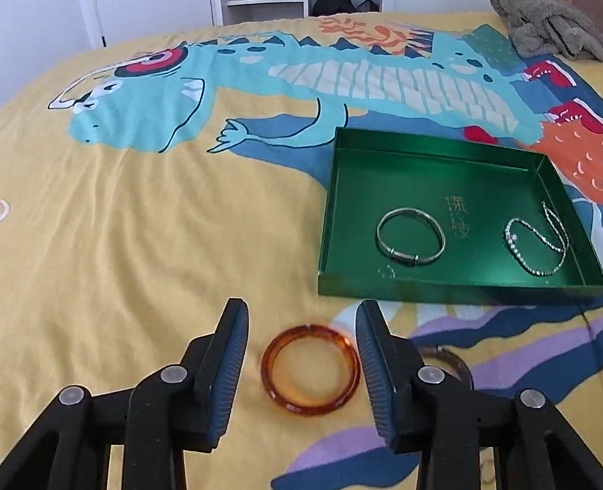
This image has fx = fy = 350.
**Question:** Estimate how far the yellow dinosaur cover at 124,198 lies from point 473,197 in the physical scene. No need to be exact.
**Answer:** 41 centimetres

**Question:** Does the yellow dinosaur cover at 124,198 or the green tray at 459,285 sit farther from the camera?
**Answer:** the yellow dinosaur cover

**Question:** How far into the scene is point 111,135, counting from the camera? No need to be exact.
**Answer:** 47 centimetres

